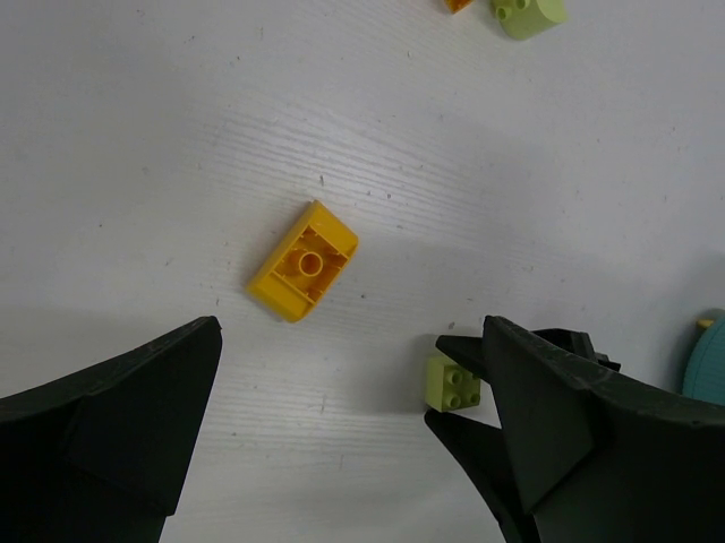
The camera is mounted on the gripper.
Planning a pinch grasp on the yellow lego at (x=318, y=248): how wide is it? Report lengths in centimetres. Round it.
about 3 centimetres

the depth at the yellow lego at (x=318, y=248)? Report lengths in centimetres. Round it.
about 24 centimetres

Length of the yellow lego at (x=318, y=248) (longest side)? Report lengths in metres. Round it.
about 0.06 metres

